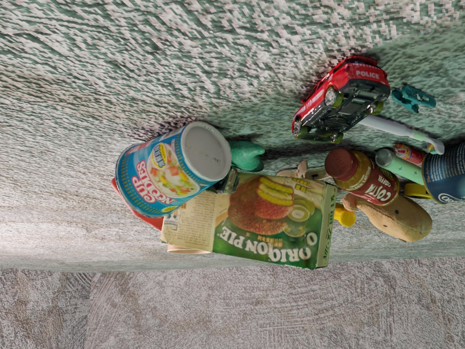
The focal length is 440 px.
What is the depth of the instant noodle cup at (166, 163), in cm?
51.9
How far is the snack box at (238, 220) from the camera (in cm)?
61.6
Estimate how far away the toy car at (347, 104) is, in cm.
41.0
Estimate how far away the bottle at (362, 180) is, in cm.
63.8
